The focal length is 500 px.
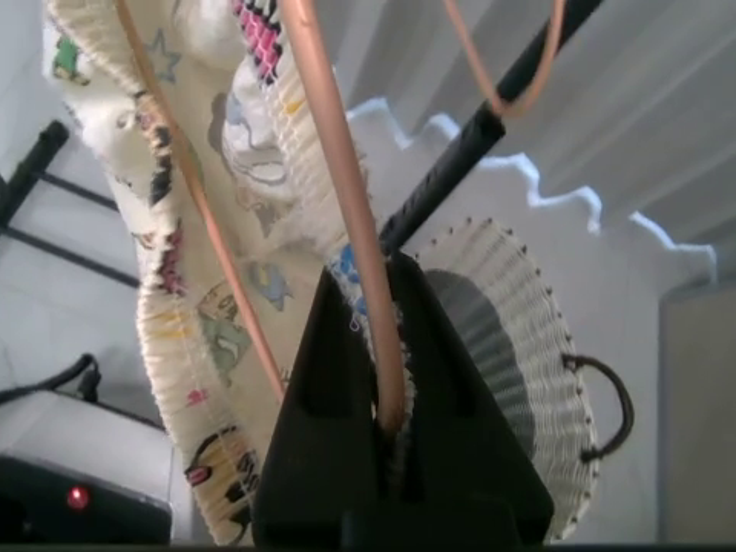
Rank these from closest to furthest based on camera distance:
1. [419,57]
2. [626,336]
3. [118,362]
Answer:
[118,362], [419,57], [626,336]

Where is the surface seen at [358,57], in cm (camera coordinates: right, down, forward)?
(-2.6, -50.7, 114.7)

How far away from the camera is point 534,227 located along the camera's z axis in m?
1.36

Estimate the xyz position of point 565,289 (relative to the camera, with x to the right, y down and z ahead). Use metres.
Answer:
(0.509, 0.033, 1.338)

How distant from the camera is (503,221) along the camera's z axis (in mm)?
1329

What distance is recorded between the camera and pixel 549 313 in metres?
0.76

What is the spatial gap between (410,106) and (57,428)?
102.5 centimetres

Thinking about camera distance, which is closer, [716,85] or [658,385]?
[716,85]

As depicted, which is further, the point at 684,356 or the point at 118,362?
the point at 684,356

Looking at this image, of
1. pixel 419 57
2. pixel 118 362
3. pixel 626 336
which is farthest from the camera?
pixel 626 336

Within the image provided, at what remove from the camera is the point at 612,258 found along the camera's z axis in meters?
1.41

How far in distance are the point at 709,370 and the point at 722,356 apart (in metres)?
0.04

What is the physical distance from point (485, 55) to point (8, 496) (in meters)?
1.18

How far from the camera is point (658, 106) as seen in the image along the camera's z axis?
1064 millimetres

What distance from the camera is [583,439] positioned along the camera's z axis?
2.302 ft

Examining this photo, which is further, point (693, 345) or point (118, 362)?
point (693, 345)

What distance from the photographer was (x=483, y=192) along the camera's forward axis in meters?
1.34

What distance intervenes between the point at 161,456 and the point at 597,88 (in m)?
1.10

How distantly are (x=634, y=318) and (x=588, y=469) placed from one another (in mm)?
826

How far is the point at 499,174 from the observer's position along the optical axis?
1366mm

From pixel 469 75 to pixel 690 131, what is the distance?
475mm

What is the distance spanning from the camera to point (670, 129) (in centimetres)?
111.0

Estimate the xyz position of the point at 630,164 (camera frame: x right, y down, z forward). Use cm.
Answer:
(62.6, -26.7, 123.7)
